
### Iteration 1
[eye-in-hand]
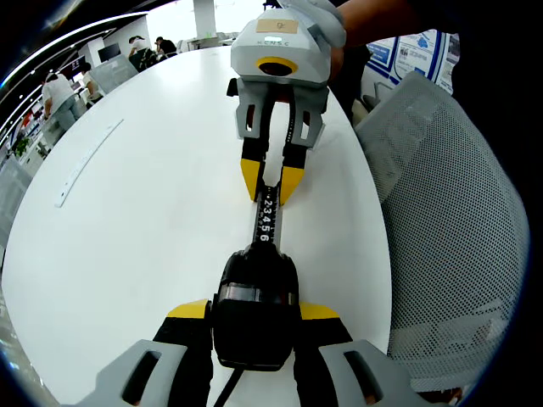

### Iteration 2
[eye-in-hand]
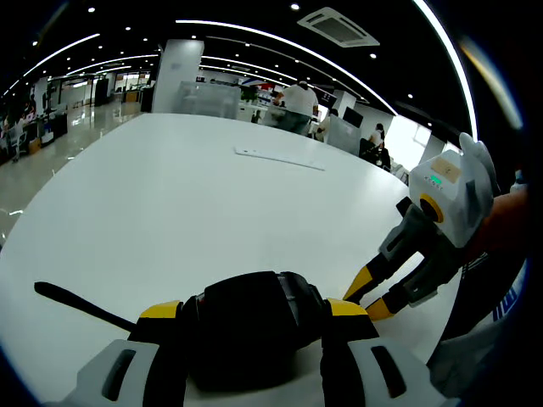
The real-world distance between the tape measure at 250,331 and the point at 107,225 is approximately two hundred eleven millimetres.
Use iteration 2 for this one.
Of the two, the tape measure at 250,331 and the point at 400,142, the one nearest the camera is the tape measure at 250,331.
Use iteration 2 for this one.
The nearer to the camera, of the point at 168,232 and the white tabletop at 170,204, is the point at 168,232.
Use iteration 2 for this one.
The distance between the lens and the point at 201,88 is one thousand thirty-eight millimetres.
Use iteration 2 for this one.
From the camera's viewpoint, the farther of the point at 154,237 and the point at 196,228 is the point at 196,228.
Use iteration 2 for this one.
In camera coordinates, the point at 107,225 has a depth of one hundred sixty-one millimetres.
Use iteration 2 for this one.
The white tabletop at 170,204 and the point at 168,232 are fifty-four millimetres apart.
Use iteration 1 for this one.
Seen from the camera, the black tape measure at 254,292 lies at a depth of eighty-one millimetres.
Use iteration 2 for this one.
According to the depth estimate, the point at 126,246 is one hundred fifty-three millimetres from the camera.
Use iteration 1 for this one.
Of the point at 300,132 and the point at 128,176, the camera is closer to the point at 300,132.
